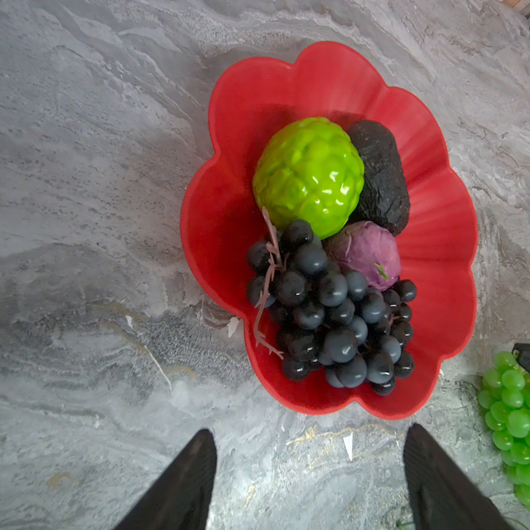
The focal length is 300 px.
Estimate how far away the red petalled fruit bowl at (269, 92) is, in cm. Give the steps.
True size ≈ 24.3 cm
Edges: (253, 58), (410, 414)
Apparent size = √((410 − 253)² + (414 − 58)²) = 389 px
Distance = focal length × true size ÷ apparent size = 300 × 24.3 ÷ 389 = 18.7 cm
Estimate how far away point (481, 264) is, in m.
0.36
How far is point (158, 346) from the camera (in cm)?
18.4
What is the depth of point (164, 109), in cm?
20.4
